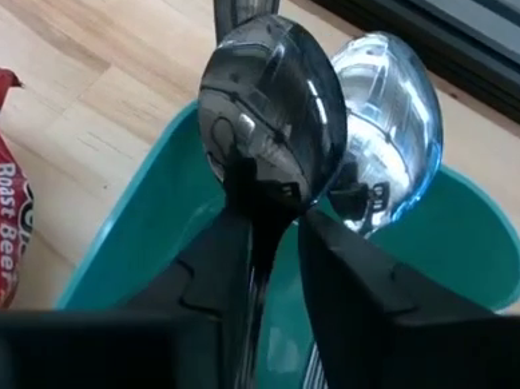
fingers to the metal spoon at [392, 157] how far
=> About 0.037 m.
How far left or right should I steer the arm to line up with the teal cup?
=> It comes to 0.054 m right.
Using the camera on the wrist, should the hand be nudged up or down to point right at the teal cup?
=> Move the hand down.
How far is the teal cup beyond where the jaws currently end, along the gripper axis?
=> 0.015 m more.
